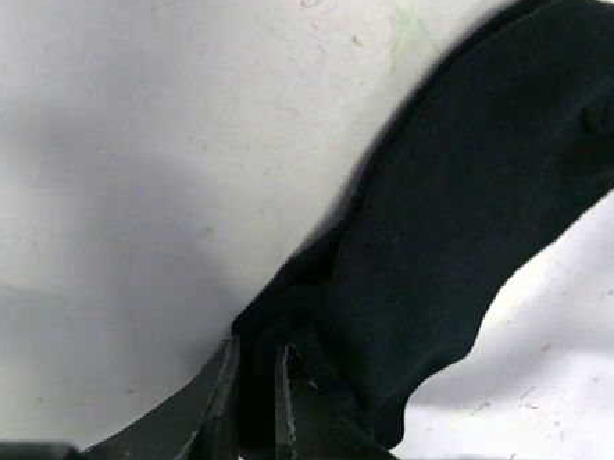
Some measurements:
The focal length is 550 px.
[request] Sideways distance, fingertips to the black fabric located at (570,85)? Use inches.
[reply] right 3.4 in
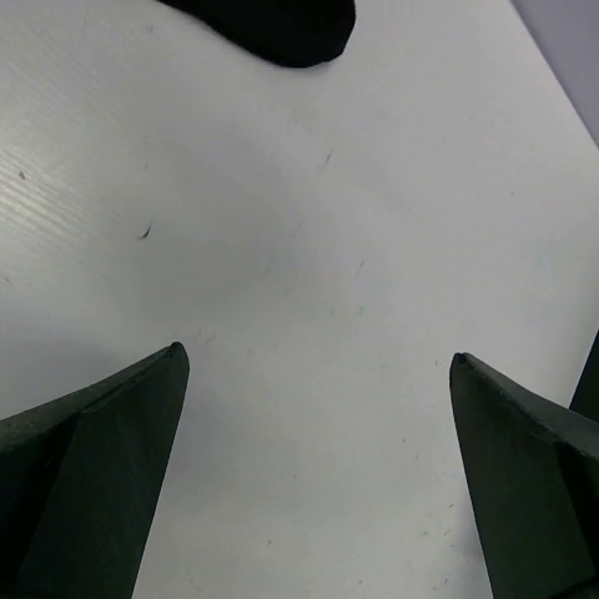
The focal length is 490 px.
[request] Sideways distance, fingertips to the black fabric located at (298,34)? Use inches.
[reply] left 1.0 in
